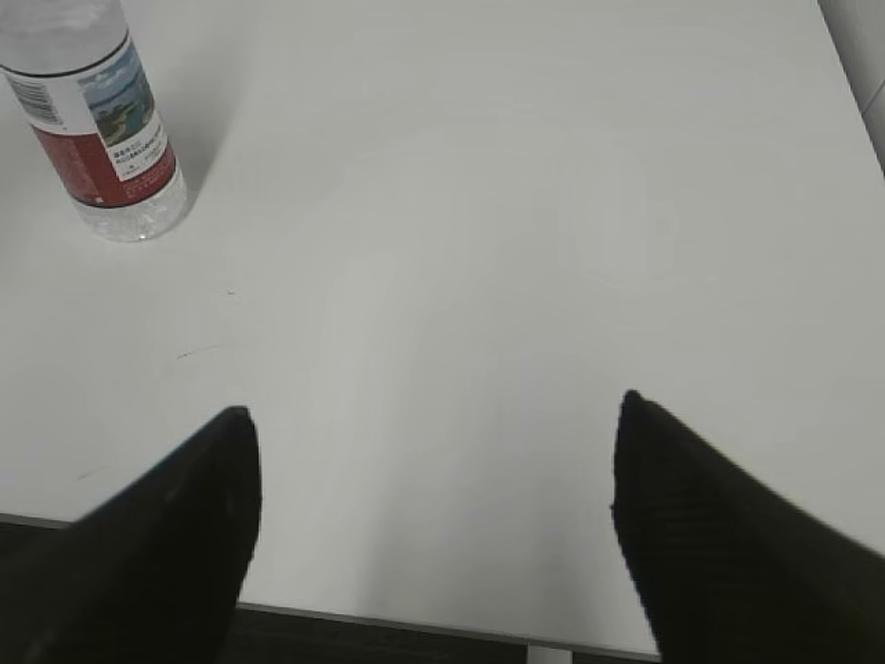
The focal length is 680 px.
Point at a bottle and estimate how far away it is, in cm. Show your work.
Location: (104, 130)
Edge pixels: (34, 134), (151, 91)
Apparent span = √((151 − 34)² + (134 − 91)²) = 125 px
True span ≈ 6.3 cm
Distance from the camera = focal length × true span / apparent span = 680 × 6.3 / 125 = 34.3 cm
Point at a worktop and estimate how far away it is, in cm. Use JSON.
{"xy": [524, 206], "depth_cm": 45.9}
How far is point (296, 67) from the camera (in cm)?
52.9
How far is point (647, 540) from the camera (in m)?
0.106
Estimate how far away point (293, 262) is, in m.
0.421
